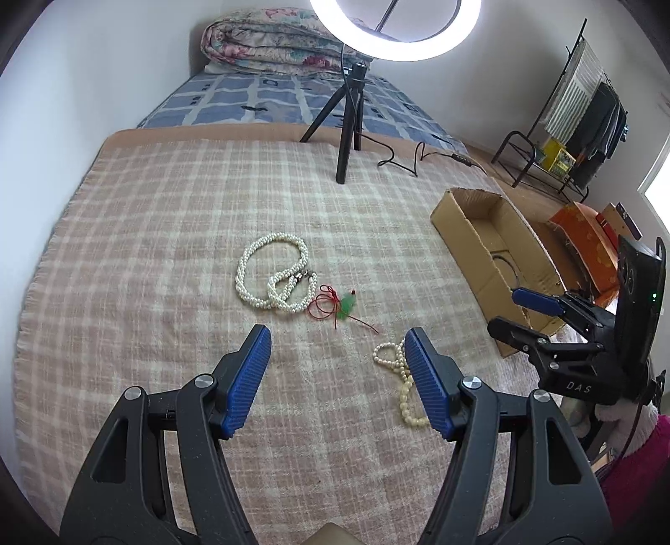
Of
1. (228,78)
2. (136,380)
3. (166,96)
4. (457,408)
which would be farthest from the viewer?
(228,78)

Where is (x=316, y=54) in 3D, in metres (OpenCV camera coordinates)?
(-0.082, -0.872, 0.811)

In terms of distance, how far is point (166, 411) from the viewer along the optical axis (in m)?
0.059

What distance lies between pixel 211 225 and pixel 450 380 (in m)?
0.300

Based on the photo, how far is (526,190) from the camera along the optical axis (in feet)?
5.399

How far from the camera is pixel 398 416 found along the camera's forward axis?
0.211m

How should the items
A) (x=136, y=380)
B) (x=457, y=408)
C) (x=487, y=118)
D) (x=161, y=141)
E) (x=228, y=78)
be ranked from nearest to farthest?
(x=457, y=408), (x=136, y=380), (x=161, y=141), (x=228, y=78), (x=487, y=118)

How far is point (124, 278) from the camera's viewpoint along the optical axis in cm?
21.5

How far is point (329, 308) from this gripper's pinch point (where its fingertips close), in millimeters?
135

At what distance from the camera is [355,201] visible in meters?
0.379

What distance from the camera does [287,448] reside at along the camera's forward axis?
0.574 ft

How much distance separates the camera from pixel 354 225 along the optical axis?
0.348m

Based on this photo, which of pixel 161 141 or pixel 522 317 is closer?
pixel 522 317

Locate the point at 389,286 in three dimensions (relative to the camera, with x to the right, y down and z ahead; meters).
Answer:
(0.063, 0.025, 0.298)

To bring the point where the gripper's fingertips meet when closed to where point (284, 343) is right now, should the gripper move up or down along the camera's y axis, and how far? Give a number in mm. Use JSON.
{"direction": "down", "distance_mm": 39}

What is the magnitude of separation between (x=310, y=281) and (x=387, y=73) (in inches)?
64.76

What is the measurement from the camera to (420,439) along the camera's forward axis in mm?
199

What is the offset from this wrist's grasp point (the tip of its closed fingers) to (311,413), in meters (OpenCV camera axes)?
(-0.021, 0.095, 0.068)

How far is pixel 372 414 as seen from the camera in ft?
0.684

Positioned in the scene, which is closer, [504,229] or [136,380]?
[136,380]

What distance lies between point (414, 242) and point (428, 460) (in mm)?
280

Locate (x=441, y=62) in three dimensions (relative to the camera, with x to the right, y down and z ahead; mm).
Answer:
(702, -1344, 1218)

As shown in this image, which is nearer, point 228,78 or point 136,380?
point 136,380

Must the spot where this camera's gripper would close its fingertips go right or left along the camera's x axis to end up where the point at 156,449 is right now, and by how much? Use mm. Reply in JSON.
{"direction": "left", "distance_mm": 56}

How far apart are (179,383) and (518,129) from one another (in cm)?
266.2

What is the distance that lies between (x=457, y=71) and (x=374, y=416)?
6.531 feet

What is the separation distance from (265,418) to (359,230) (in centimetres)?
25.3
